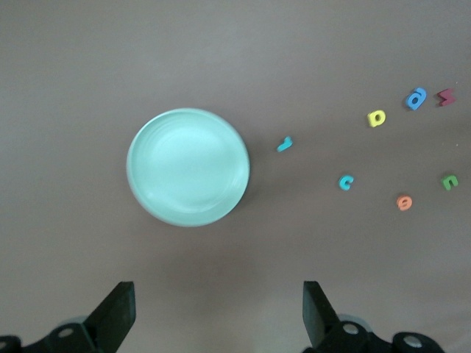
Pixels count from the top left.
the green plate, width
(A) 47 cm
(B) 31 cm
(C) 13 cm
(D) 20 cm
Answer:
D
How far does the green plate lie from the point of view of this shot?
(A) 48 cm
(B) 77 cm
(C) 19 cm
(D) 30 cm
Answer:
A
